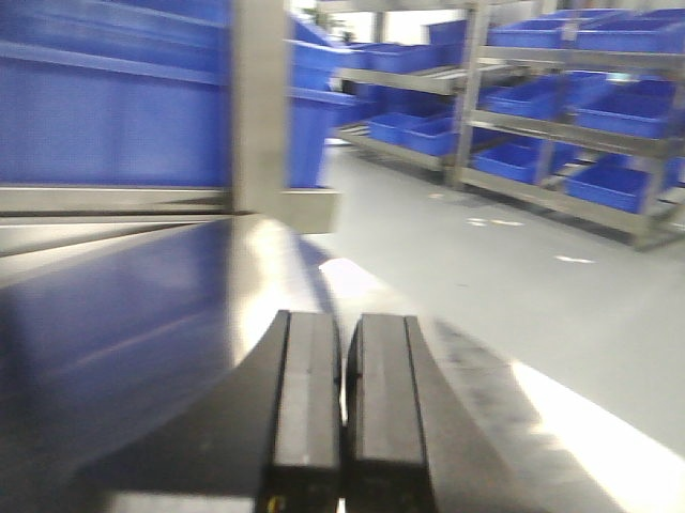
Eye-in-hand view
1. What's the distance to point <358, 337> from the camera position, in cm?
Roughly 10.5 cm
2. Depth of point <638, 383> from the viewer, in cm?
Roughly 148.6 cm
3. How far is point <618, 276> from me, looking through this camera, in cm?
Roughly 216.9 cm
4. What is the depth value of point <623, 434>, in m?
Roughly 0.323 m
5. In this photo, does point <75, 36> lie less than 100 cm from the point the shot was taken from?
Yep
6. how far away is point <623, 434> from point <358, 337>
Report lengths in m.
Roughly 0.295 m
